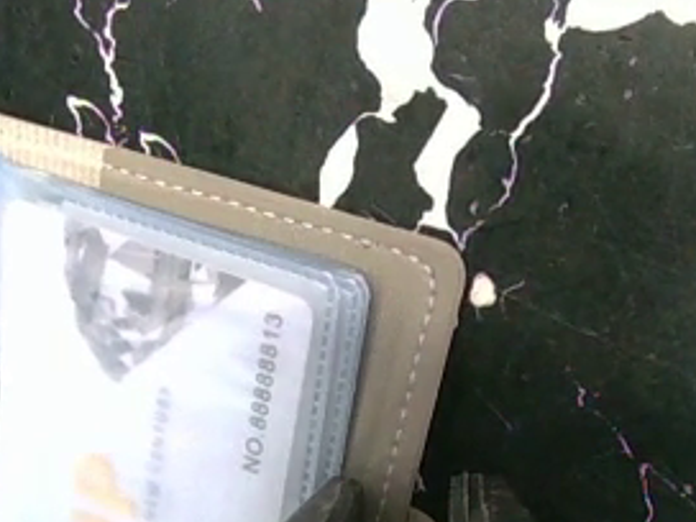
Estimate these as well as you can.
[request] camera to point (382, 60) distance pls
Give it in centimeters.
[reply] 14.2 cm
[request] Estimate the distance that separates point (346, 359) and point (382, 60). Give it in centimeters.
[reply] 4.2 cm
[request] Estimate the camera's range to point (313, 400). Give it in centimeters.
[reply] 14.5 cm
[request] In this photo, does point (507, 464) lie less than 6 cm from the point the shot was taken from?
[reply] nope
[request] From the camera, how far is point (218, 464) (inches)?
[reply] 6.0 in
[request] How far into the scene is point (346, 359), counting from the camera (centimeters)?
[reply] 14.3 cm
